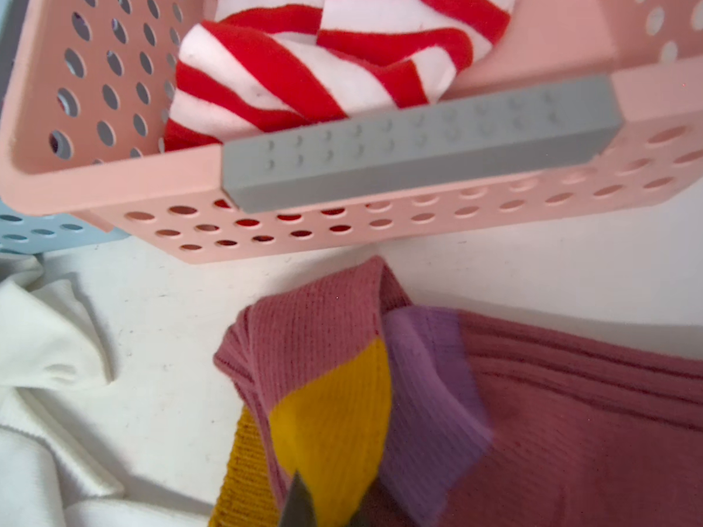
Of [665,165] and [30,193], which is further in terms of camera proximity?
[665,165]

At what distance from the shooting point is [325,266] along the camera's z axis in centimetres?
16.4

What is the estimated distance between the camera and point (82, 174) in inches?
3.52

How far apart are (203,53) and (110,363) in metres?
0.13

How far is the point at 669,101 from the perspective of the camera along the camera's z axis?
0.08 meters

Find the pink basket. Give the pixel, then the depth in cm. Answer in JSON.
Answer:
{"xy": [119, 181], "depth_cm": 8.8}

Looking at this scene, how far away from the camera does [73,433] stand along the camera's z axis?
0.16 m

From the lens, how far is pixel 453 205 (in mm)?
133

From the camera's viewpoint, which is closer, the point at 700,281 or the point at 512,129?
the point at 512,129

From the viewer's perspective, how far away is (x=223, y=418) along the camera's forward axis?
0.15 meters

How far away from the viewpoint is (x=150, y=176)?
87 millimetres

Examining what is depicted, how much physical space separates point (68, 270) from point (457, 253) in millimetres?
180

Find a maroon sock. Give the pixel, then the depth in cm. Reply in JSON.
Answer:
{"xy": [604, 449], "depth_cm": 11.6}

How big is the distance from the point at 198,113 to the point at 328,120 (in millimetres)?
57

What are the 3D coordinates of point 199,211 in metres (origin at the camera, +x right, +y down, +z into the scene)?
(-0.048, -0.015, 0.118)

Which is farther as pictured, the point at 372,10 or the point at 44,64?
the point at 372,10

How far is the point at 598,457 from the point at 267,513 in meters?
0.10

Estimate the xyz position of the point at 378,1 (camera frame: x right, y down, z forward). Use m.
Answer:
(0.011, -0.102, 0.165)

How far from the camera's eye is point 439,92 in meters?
0.15
